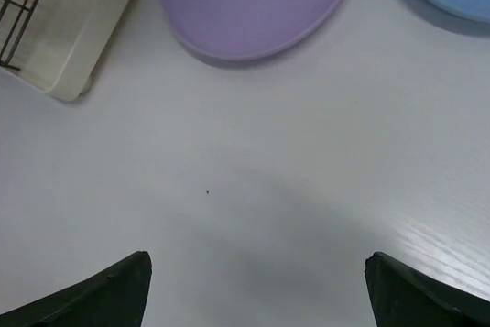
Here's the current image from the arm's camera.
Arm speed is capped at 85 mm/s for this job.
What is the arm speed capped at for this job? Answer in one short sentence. The arm speed is capped at 85 mm/s.
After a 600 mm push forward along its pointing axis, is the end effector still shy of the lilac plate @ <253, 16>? nope
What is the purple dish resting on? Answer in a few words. A pale, whitish tabletop
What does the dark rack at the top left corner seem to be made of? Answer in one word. Metal
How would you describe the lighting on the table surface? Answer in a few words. Dim, with soft reflections
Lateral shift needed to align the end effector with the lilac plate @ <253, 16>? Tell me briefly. Maybe 5 mm left.
